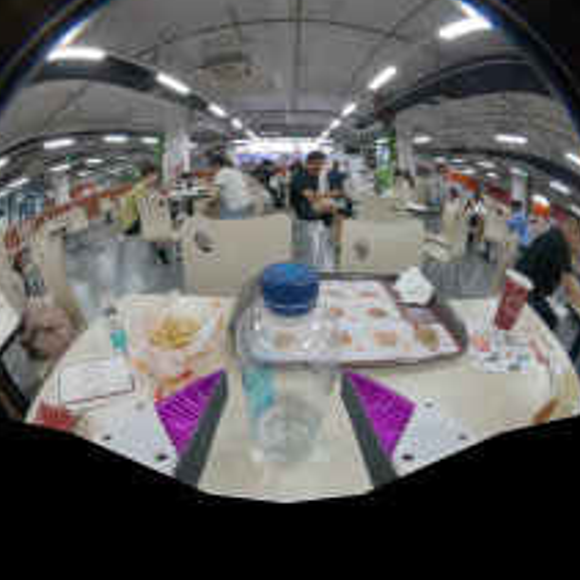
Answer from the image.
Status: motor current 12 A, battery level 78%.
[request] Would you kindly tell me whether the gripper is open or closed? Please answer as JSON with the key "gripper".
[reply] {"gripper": "open"}
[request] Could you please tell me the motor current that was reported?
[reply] The reported motor current is 12 A.
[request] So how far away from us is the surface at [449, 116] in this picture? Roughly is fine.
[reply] 3.9 m
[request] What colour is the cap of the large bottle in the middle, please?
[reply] The cap of the large bottle is blue.
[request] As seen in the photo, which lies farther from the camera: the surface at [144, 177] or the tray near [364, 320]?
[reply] The surface at [144, 177]
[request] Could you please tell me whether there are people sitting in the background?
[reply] Yes, there are people sitting in the background.
